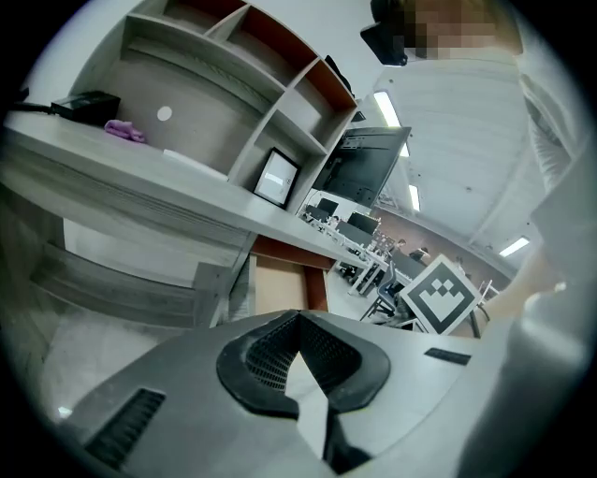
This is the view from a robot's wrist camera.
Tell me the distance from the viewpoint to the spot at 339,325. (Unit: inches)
~3.2in
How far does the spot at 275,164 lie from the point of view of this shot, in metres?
~0.510m
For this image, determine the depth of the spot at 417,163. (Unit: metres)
~2.153m
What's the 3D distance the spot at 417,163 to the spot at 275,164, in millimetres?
~3263mm
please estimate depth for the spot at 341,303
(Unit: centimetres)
~185.2cm
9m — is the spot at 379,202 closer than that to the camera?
yes
